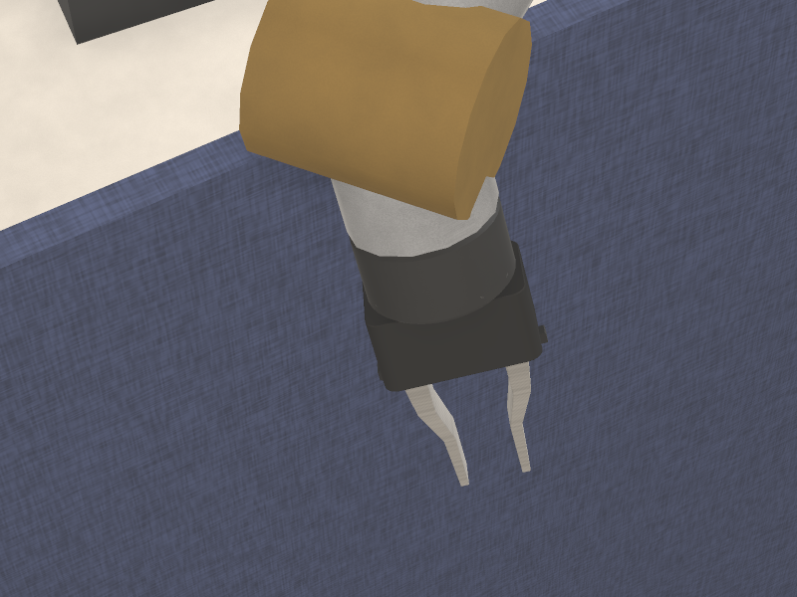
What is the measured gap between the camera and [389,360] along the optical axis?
1.08 meters

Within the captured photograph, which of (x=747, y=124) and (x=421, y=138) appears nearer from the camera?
(x=421, y=138)

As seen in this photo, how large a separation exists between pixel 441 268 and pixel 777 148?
343 millimetres

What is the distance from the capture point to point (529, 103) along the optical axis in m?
1.14

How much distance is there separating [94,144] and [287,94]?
49.0cm

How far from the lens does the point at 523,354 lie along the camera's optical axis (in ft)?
3.54

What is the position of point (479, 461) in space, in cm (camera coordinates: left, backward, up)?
(-5.2, -142.5, -10.4)

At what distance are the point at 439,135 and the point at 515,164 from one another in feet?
0.69

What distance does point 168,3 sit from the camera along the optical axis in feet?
4.95

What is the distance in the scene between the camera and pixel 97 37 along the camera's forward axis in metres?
1.51

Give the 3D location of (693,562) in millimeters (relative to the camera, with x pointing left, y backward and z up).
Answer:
(-232, -1747, -208)

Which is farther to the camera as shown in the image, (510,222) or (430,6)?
(510,222)

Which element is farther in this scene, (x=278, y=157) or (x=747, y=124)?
(x=747, y=124)

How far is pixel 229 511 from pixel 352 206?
0.34 metres

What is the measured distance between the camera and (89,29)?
1.50 metres

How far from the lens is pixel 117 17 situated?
1498 mm

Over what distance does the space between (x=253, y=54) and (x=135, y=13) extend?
1.746ft

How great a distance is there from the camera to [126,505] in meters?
1.25

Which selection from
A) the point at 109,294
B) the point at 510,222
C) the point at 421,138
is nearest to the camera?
the point at 421,138

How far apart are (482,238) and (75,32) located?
542mm

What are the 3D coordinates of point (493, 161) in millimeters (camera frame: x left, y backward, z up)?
(-45, -1040, 64)

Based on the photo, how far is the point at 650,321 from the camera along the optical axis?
1.39m

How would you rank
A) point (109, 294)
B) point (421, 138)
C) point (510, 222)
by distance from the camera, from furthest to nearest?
point (510, 222) > point (109, 294) > point (421, 138)
